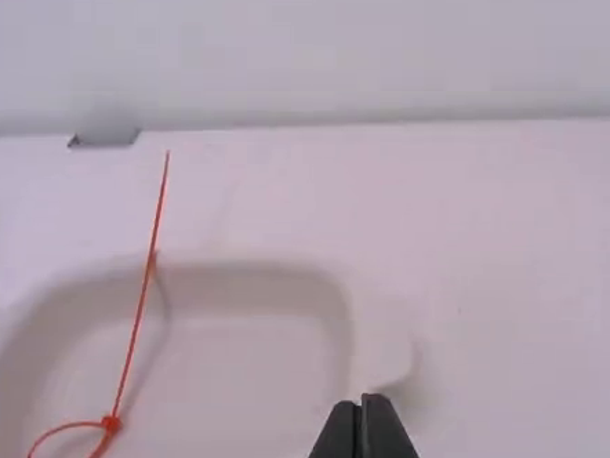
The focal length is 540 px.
depth from camera for the surface at x=436, y=88
A. 1.159 metres
B. 2.463 metres
C. 5.237 metres
D. 0.545 metres

D.

The surface at x=387, y=233 vs the surface at x=72, y=171, which is nearer the lens?
A. the surface at x=387, y=233
B. the surface at x=72, y=171

A.

distance camera the surface at x=287, y=258
A. 0.333 metres
B. 1.245 metres
C. 2.407 metres
D. 0.644 metres

A.

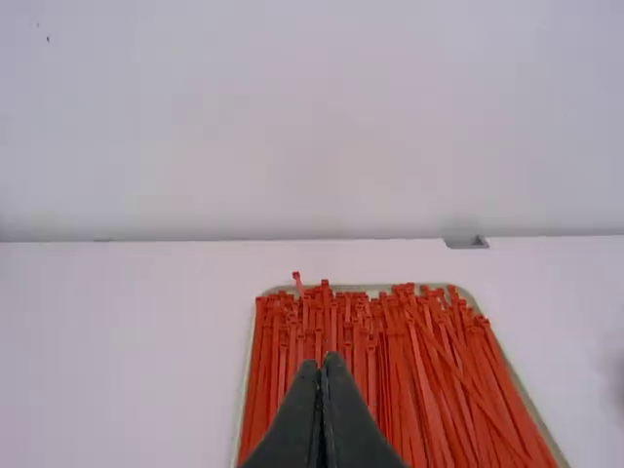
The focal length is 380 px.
depth from camera for the beige rectangular tray located at x=459, y=291
A. 0.326 metres
B. 0.478 metres
C. 0.700 metres

B.

distance camera the surface at x=524, y=169
A. 0.931 metres
B. 0.225 metres
C. 0.580 metres
D. 0.361 metres

C.

